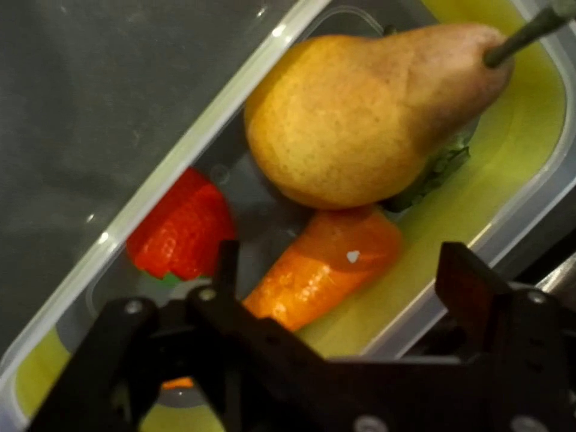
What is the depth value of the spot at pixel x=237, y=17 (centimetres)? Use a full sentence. From the lens, the spot at pixel x=237, y=17 is about 18.4 cm away.
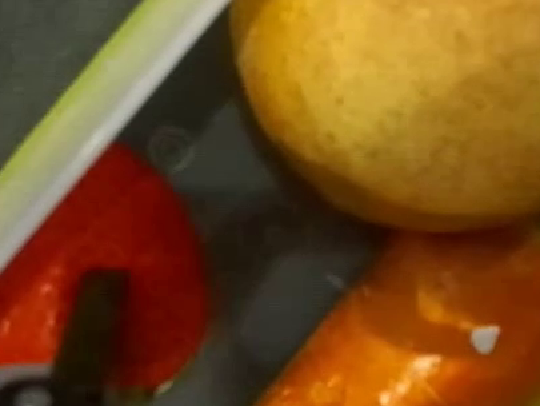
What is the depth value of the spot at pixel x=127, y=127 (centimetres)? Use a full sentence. From the lens, the spot at pixel x=127, y=127 is about 19.3 cm away.
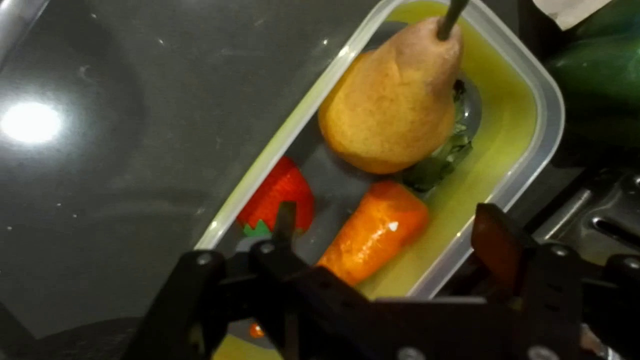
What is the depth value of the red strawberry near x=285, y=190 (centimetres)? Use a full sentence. From the lens, the red strawberry near x=285, y=190 is about 21.5 cm away.
